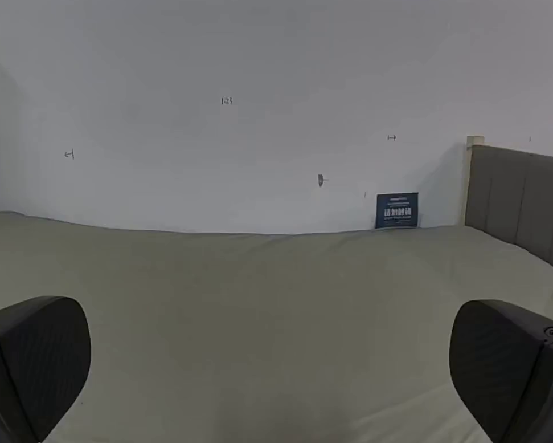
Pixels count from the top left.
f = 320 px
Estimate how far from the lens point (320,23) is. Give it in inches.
I'd say 39.0 in.
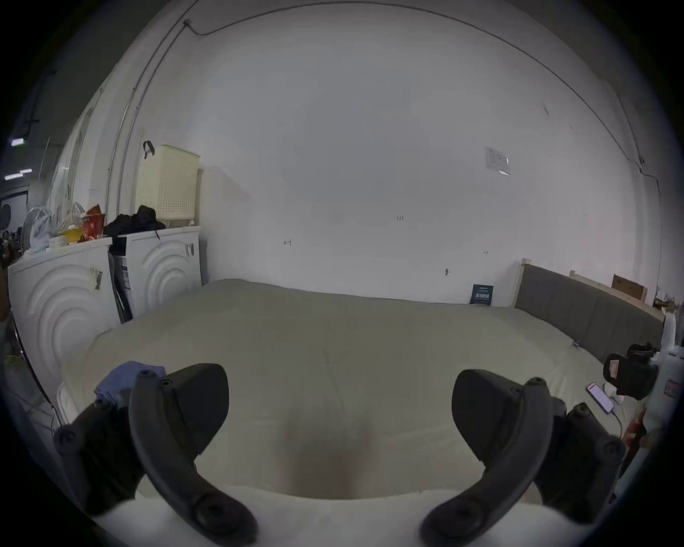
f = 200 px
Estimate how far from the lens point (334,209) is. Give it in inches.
I'd say 43.9 in.
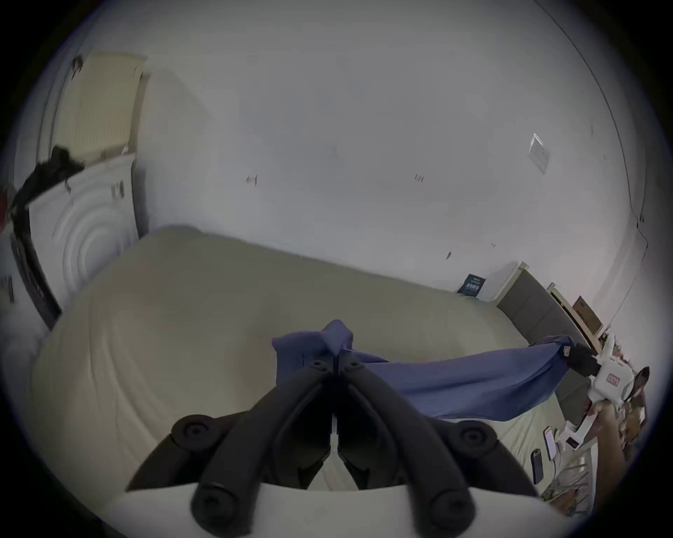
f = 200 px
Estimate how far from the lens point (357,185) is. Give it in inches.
I'd say 29.0 in.
